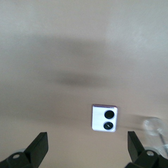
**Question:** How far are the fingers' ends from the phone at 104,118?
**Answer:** 26.3cm.

